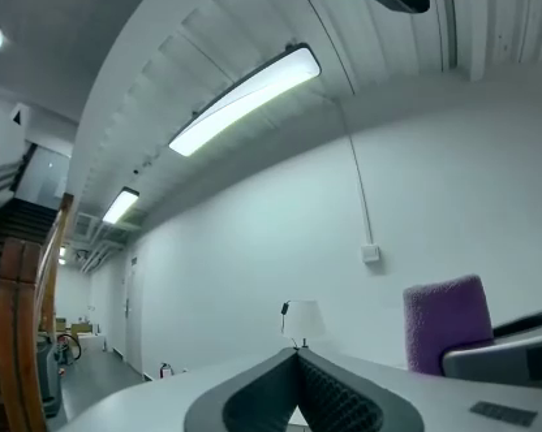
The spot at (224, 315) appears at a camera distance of 139 cm.
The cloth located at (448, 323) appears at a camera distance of 8 cm.
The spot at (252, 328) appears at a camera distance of 120 cm.
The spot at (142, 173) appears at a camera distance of 228 cm.
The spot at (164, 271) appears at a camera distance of 220 cm.
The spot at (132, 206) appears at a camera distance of 294 cm.
